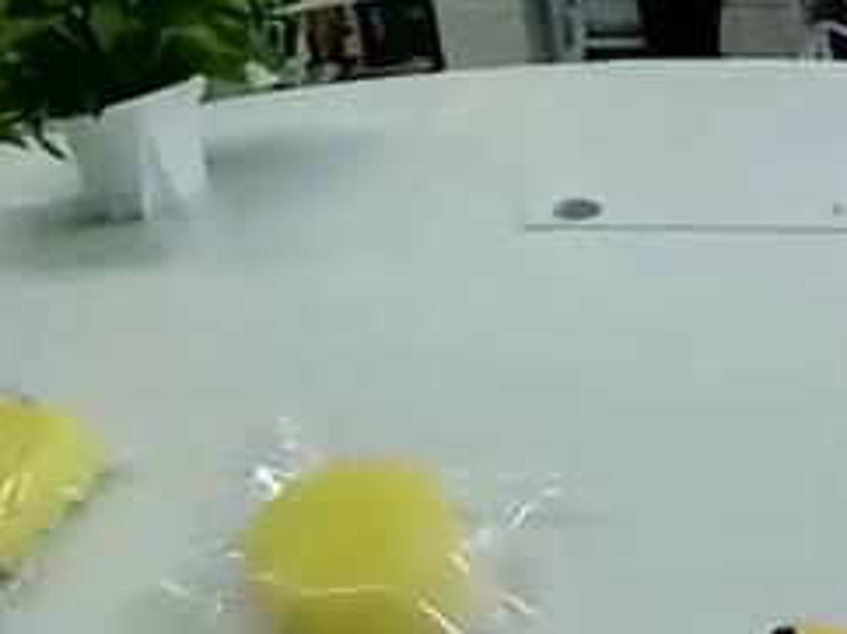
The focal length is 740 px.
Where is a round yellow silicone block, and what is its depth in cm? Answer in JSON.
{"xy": [355, 576], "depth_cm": 23.9}
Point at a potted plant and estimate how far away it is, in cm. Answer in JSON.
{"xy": [162, 8], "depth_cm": 66.9}
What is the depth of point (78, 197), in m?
0.914
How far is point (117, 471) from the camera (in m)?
0.385
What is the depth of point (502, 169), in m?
0.665
